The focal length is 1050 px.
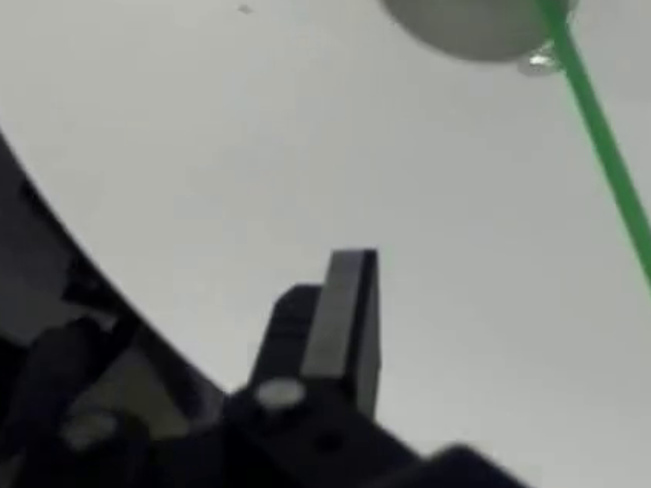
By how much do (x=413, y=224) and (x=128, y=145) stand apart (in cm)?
21.5

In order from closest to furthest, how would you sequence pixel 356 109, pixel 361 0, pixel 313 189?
pixel 361 0 → pixel 356 109 → pixel 313 189

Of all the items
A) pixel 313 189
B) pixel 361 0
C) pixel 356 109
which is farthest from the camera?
pixel 313 189

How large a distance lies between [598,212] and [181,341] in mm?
457

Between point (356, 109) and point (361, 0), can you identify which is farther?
point (356, 109)

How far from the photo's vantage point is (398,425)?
93.0 cm

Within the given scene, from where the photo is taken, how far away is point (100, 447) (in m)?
0.111

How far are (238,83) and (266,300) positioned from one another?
0.778 ft

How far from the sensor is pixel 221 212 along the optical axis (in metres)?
0.785

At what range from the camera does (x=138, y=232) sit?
0.853 metres

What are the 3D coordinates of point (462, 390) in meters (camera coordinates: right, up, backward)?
(0.111, -0.117, -0.846)

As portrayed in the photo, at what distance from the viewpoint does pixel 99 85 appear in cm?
72.7

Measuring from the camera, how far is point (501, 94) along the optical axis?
0.584 meters

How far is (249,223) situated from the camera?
30.80 inches

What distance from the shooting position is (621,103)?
21.78 inches

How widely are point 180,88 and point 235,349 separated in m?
0.310

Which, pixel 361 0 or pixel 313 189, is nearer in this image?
pixel 361 0

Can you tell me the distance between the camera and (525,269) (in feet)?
2.283

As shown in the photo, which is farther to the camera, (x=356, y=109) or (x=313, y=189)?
(x=313, y=189)

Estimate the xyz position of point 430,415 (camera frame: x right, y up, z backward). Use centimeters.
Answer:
(9.0, -14.3, -89.6)

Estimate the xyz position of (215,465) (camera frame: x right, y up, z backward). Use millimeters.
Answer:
(-12, -24, -120)

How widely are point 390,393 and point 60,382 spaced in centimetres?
109.7

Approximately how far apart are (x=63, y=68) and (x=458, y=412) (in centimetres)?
41.1
